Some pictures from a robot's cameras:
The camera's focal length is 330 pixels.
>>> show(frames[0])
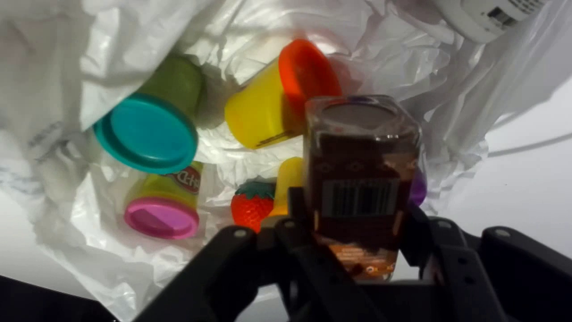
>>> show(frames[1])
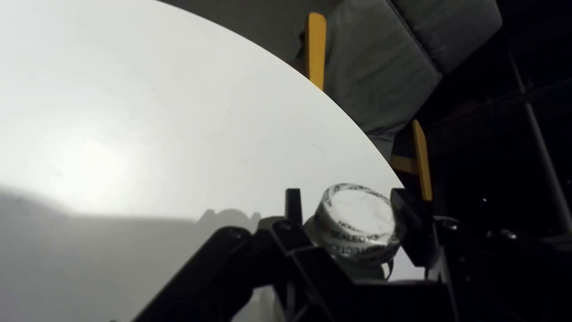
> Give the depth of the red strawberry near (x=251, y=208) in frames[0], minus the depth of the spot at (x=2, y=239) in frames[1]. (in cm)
6.9
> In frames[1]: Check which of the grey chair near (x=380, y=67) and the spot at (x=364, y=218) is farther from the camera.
grey chair near (x=380, y=67)
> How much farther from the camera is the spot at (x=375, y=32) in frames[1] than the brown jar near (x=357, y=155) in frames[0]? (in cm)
92.9
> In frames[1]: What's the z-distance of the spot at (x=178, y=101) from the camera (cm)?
29.6
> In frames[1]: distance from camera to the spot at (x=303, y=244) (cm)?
11.1
